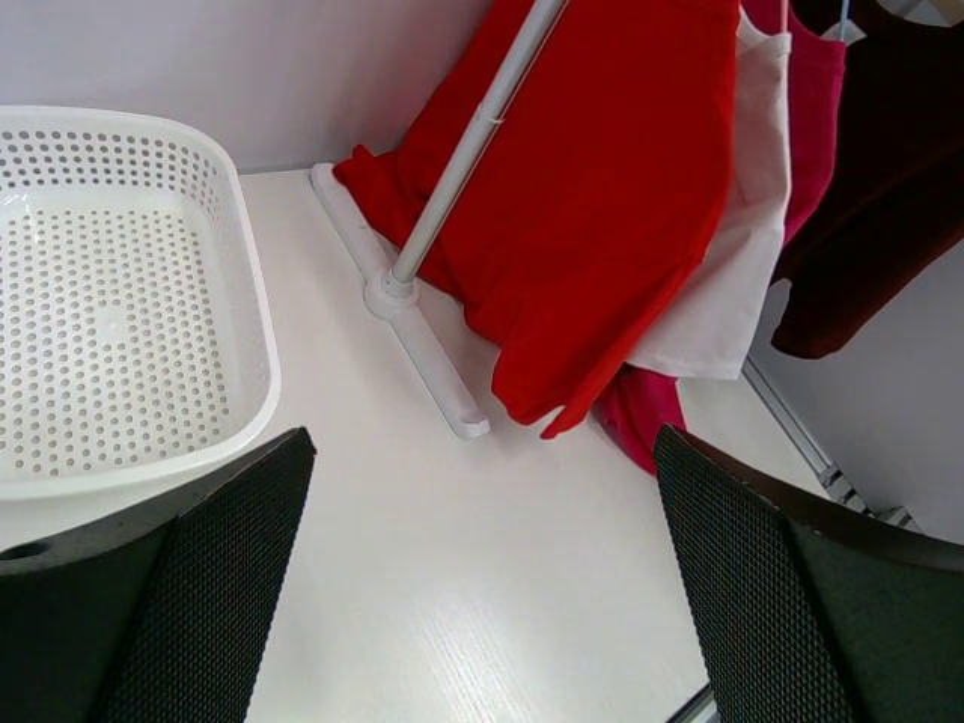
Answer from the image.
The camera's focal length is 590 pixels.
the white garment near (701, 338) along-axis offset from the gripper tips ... 0.24 meters.
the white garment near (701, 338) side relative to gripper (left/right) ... Right.
